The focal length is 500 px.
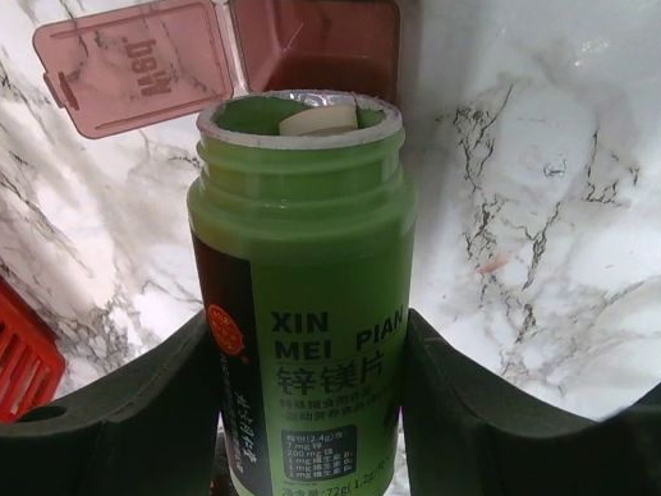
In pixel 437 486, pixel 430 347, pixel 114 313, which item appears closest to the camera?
pixel 437 486

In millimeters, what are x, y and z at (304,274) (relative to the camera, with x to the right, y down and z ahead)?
(-5, 5, 92)

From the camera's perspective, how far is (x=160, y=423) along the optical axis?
80 mm

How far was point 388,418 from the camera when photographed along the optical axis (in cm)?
12.4

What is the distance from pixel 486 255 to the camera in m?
0.185

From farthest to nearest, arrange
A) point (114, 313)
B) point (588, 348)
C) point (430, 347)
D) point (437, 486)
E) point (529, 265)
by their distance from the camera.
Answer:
1. point (114, 313)
2. point (588, 348)
3. point (529, 265)
4. point (430, 347)
5. point (437, 486)

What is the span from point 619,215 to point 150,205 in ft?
0.577

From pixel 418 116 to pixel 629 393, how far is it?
7.18 inches

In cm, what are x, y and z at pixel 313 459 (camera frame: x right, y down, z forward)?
(-0.4, 4.9, 11.6)

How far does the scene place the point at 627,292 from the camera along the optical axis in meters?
0.183

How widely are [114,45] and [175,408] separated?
7.7 cm

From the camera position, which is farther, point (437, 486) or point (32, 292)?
point (32, 292)

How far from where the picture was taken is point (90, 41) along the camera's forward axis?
10.5 centimetres

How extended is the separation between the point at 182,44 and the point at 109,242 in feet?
0.502

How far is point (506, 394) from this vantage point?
78 millimetres

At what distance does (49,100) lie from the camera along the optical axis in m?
0.177

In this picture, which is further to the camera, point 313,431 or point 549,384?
point 549,384

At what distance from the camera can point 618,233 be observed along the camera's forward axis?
6.38 inches

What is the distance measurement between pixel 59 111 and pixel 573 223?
0.183m

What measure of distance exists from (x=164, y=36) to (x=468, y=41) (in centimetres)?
7.3

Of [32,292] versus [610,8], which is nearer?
[610,8]

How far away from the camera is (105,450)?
61 mm

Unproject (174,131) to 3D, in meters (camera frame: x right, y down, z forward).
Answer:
(-0.054, -0.041, 0.174)
